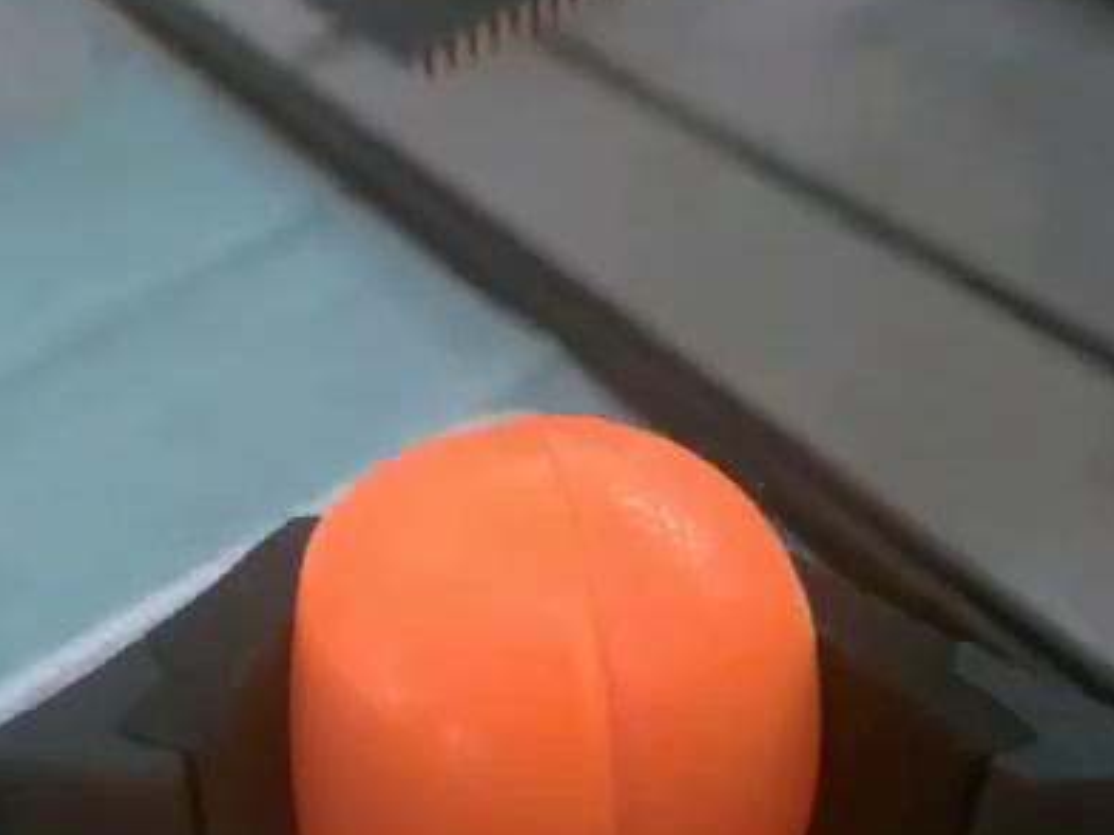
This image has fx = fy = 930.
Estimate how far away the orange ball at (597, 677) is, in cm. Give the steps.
True span ~ 4.4 cm
Edge pixels: (294, 677), (817, 677)
Span in pixels = 817 - 294 = 523 px
Depth = focal length * true span / span in pixels = 930 * 4.4 / 523 = 7.8 cm
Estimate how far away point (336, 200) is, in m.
0.373
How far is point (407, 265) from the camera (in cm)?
35.1
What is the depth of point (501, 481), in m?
0.087
